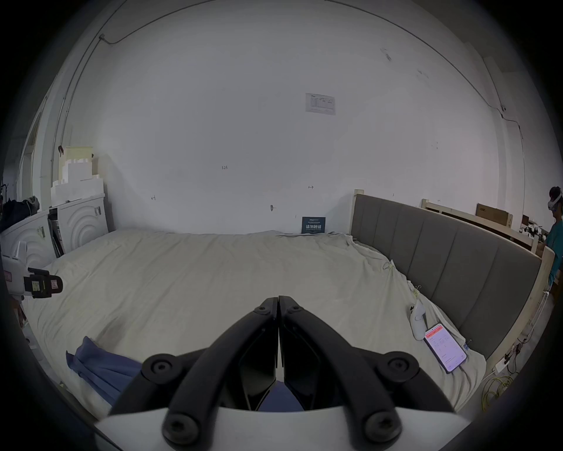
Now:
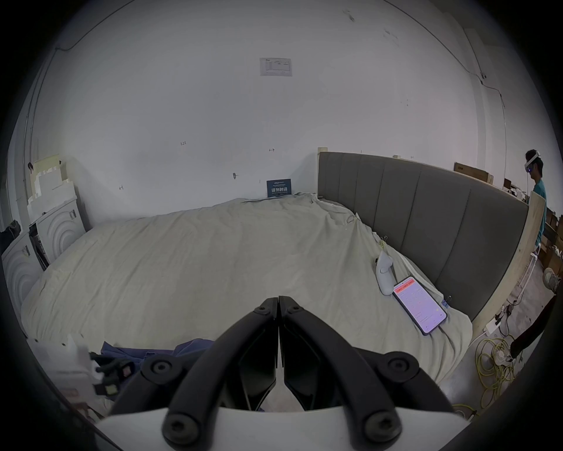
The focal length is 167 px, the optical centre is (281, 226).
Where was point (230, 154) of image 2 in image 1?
[270, 185]
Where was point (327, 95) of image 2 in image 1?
[366, 137]
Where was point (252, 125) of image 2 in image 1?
[294, 160]
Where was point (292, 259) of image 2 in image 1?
[335, 303]
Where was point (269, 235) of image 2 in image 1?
[310, 275]
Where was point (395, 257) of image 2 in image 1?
[426, 305]
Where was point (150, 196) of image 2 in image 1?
[183, 213]
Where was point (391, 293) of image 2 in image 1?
[423, 339]
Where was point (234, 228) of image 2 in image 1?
[273, 263]
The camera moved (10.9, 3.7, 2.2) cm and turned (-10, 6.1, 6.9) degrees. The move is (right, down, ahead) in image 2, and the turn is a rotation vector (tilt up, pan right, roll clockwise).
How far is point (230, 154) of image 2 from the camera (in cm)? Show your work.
In image 1: (270, 185)
Lens distortion: too large to triangulate
Depth ≈ 103.5 cm
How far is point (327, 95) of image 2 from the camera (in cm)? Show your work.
In image 1: (366, 137)
Lens distortion: too large to triangulate
Depth ≈ 96.8 cm
